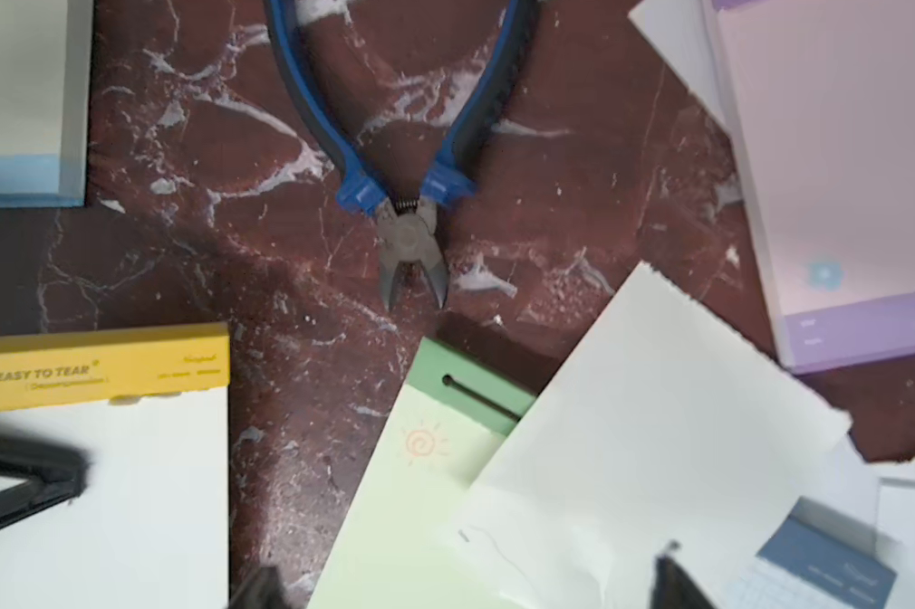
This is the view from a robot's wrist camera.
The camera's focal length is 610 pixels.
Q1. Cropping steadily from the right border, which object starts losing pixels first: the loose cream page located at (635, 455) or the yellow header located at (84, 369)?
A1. The loose cream page

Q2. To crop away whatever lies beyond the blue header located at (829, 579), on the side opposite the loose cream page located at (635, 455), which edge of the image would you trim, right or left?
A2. Right

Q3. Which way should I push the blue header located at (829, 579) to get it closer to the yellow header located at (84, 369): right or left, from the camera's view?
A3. Left

